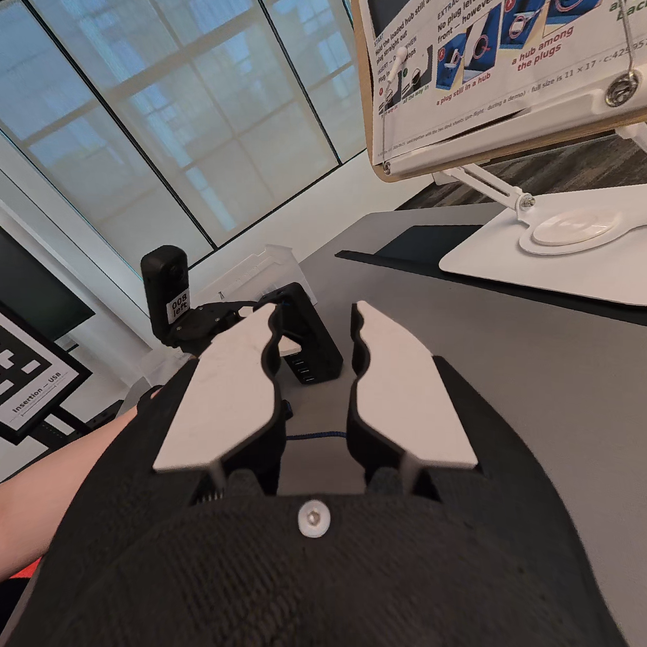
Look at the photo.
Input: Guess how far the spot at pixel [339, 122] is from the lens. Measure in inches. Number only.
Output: 110.8
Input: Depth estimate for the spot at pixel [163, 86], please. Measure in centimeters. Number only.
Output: 227.0
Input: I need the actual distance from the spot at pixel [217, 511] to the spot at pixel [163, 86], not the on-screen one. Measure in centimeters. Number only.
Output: 323.7
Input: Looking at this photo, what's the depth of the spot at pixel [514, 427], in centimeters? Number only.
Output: 17.8
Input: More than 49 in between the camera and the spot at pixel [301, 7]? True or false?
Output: True
